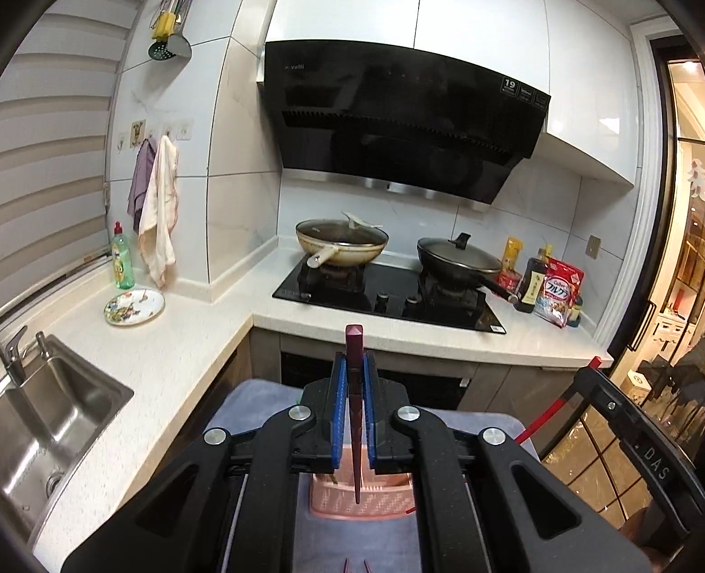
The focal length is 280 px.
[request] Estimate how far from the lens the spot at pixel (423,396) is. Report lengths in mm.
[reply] The spot at pixel (423,396) sits about 814 mm away.
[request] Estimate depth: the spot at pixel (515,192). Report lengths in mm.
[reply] Roughly 1062 mm.
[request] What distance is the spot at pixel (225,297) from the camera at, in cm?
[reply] Somewhere near 77.0 cm.
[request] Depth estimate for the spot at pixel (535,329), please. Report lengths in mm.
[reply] I'd estimate 855 mm.
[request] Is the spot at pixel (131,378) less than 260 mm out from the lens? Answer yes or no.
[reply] no
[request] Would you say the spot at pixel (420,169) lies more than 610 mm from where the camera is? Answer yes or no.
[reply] yes
